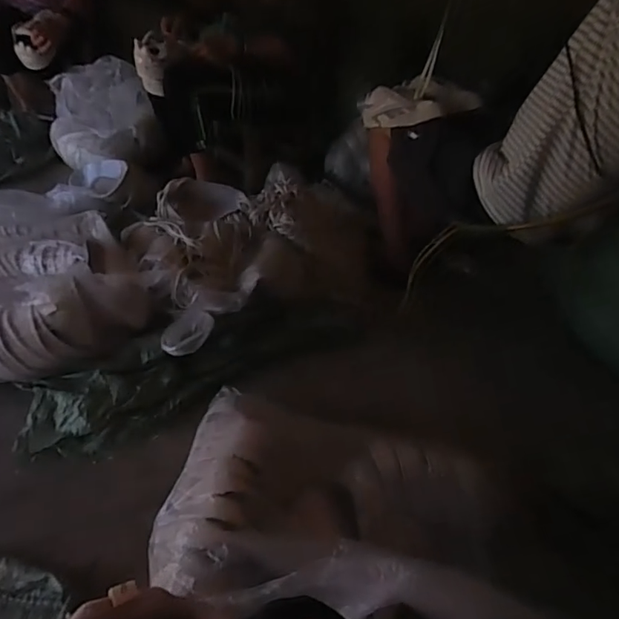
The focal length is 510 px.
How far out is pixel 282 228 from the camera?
136.5 cm

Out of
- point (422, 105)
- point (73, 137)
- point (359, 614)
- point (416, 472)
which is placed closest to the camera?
point (359, 614)

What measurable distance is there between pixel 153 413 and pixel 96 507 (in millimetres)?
199

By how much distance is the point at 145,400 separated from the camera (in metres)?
1.049

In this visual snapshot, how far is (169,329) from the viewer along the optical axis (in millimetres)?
1142

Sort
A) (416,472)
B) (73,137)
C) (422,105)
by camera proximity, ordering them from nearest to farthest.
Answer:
(416,472), (422,105), (73,137)

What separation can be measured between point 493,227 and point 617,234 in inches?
14.55

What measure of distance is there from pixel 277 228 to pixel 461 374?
60.1cm

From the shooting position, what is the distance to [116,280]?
1.113 meters

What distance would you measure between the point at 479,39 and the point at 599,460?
1787 millimetres

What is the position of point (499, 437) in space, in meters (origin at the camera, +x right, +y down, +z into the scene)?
(0.432, 0.290, 1.153)

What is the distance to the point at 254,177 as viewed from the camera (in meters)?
1.943

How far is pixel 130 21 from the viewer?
197.3cm

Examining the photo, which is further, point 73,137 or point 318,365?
point 73,137

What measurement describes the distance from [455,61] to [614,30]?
149.1 centimetres

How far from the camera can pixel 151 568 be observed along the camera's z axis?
0.690m

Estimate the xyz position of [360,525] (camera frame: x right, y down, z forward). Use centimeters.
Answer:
(7.8, 33.3, 78.3)

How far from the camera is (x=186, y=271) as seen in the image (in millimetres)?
1147

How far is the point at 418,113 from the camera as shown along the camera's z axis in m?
1.261

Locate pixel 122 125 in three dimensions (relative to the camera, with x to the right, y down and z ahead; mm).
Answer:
(-663, -653, 1800)

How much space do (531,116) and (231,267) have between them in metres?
0.733

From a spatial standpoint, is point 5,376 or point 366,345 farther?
point 366,345

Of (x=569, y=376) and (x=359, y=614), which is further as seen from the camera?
(x=569, y=376)
